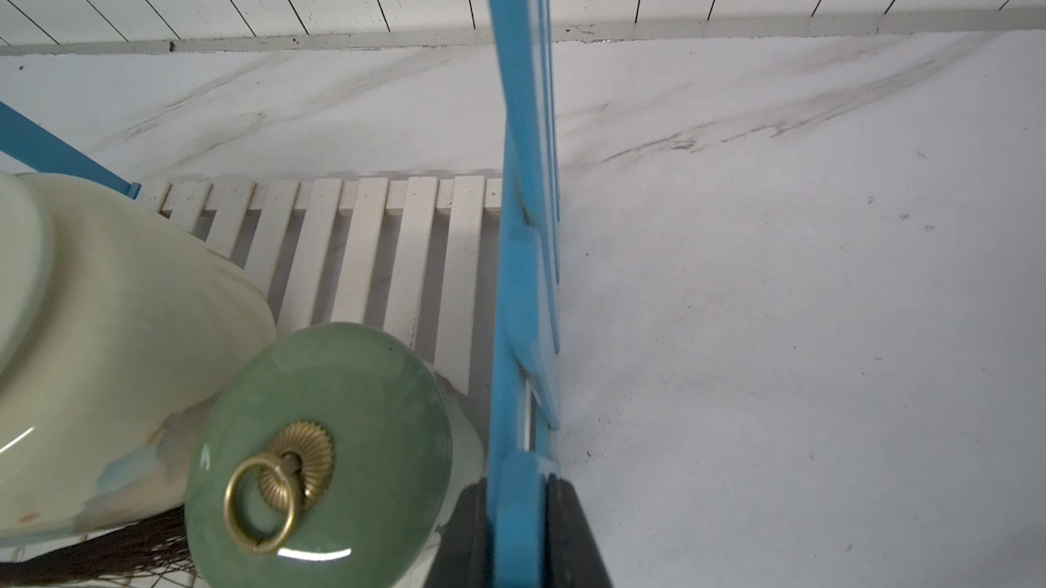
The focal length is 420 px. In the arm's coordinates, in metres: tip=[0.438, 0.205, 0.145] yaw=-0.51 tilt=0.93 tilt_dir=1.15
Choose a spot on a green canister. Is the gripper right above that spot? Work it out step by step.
Green canister: pixel (317, 496)
Where the gripper would land: (520, 509)
Error right in the image ~ -0.055 m
Error up in the image ~ 0.001 m
Image right, in the arm's axes = (cos(yaw), sin(yaw)) = (cos(-0.51), sin(-0.51)) = (0.873, -0.488)
Image up, in the arm's axes = (-sin(yaw), cos(yaw)) = (0.488, 0.873)
Move = error right * image right + error up * image up = -0.055 * (0.873, -0.488) + 0.001 * (0.488, 0.873) = (-0.048, 0.028) m
Goal = tip + move = (0.438, 0.205) + (-0.048, 0.028) = (0.390, 0.233) m
Distance to move = sqrt((-0.048)**2 + 0.028**2) = 0.056 m
Lined up (within 0.02 m)? 0.056 >= 0.02, so no
